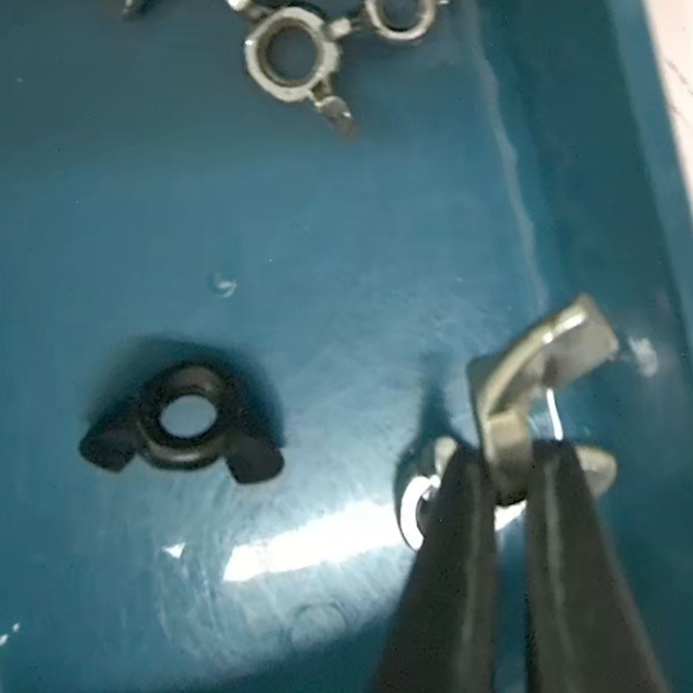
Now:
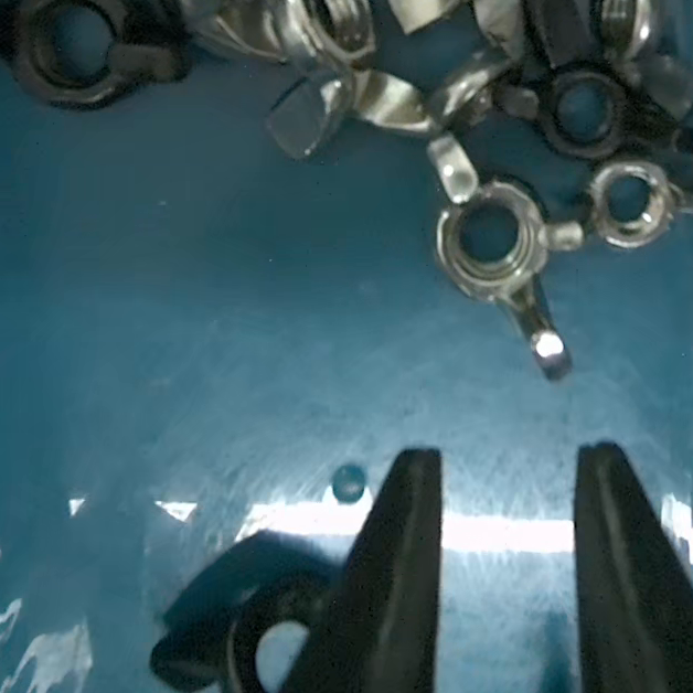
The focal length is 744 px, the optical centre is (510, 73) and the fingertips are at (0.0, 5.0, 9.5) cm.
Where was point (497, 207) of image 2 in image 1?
[292, 28]
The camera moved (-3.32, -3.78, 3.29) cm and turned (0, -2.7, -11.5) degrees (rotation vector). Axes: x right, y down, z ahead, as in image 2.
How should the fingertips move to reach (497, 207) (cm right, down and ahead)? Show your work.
In image 1: (292, 28)
Lens distortion: small
Corrected for the turn = (292, 28) rotated by (0, 2.7, 11.5) degrees = (342, -10)
Shift in y = -10 − 207 = -217 px
Pixels from centre = -10 − 73 = -83 px
Depth = (focal length × move down − pixels from centre × move ahead) ÷ shift = (744 × (-3.78) − (-83) × 3.29) ÷ (-217) = (-2812.32 − (-273.07)) ÷ (-217) = -2539.25 ÷ (-217) = 11.7 cm
Right of the camera = (x − centre x) × depth ÷ focal length = (497 − 510) × 11.7 ÷ 744 = -0.2 cm
Down from the camera = (y − centre y) × depth ÷ focal length = (207 − 73) × 11.7 ÷ 744 = 2.1 cm
Offset = (right, down, depth) − fingertips = (-0.2, 2.1, 11.7) − (0.0, 5.0, 9.5) = (-0.2, -2.9, 2.2) cm
Is that point where the fingertips would close? no
